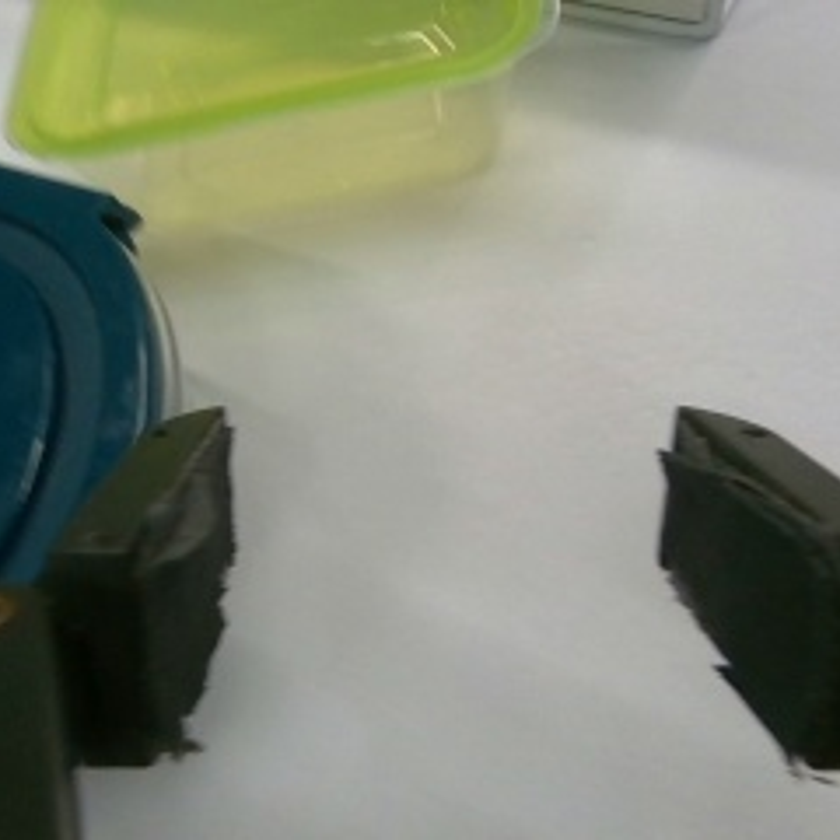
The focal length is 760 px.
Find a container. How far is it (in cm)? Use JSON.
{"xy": [239, 110], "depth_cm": 20.1}
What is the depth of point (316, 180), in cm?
25.1
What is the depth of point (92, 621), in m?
0.069
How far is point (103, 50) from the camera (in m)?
0.232
